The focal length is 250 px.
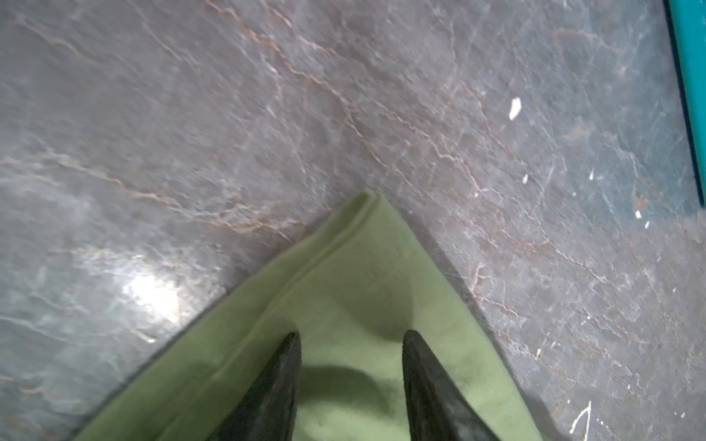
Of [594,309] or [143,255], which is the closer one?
[143,255]

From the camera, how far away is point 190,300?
87mm

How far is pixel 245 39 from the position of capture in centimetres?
8.4

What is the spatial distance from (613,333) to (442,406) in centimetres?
20.0

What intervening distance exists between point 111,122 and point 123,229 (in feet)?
0.10

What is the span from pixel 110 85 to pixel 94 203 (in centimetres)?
3.4

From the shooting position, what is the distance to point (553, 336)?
154 millimetres

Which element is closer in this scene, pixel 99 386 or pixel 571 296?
pixel 99 386

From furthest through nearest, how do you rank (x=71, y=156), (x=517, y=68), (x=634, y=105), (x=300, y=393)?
(x=634, y=105)
(x=517, y=68)
(x=300, y=393)
(x=71, y=156)

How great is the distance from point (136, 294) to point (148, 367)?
0.080 feet

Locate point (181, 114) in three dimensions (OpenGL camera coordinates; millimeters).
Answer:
(-56, 30, -80)

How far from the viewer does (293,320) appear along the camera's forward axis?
0.10m

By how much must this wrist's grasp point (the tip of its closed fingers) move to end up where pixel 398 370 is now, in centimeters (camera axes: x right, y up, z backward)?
(2.1, -1.5, -1.6)

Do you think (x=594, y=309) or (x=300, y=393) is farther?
(x=594, y=309)

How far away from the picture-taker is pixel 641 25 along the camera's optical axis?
14.5 cm

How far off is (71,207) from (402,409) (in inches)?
5.62

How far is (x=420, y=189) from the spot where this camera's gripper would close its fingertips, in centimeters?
7.0

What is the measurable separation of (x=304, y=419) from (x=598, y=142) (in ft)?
0.68

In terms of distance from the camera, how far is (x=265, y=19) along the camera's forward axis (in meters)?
0.09

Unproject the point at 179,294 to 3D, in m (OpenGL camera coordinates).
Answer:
(-0.060, -0.027, -0.085)

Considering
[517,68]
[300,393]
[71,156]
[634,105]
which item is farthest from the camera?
[634,105]

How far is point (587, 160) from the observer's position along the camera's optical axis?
0.14m

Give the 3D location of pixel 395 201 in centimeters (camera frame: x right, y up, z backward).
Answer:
(1.9, 0.4, -10.8)

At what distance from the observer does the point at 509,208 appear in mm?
129

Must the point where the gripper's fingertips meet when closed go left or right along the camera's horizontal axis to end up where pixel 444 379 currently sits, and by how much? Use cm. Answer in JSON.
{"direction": "right", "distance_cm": 2.7}

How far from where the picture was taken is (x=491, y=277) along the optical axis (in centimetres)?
13.1

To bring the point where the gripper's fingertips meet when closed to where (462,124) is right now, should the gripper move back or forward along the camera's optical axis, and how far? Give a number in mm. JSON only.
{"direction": "forward", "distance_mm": 20}
